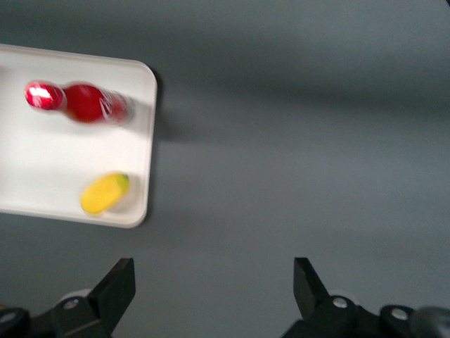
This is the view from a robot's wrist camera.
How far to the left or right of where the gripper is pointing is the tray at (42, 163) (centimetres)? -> 30.2 cm to the left
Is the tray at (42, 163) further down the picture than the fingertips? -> no
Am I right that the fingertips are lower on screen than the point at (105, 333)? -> no
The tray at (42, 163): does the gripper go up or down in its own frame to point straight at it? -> up
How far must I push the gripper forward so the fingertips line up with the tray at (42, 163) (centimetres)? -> 29.7 cm
